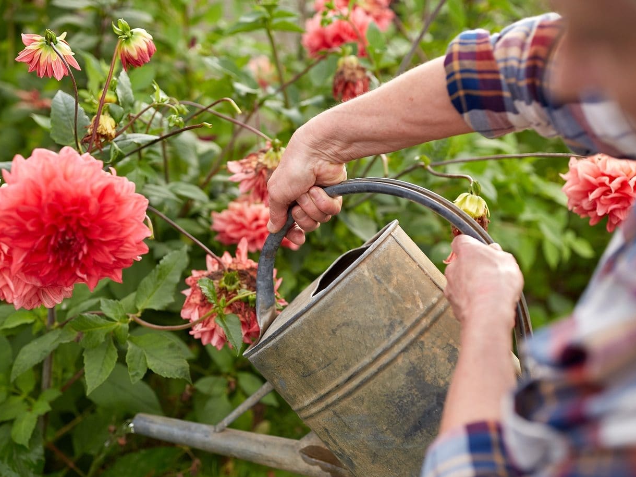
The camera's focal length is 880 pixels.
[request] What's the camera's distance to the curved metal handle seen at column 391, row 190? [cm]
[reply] 85.1 centimeters
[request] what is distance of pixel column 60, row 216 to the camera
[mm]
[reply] 821 millimeters
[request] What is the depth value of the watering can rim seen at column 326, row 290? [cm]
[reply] 84.5 centimeters
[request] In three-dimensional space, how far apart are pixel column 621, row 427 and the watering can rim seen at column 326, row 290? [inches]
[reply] 13.4 inches
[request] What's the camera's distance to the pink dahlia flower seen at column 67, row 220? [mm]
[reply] 830 millimeters
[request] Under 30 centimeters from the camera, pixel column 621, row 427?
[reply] no
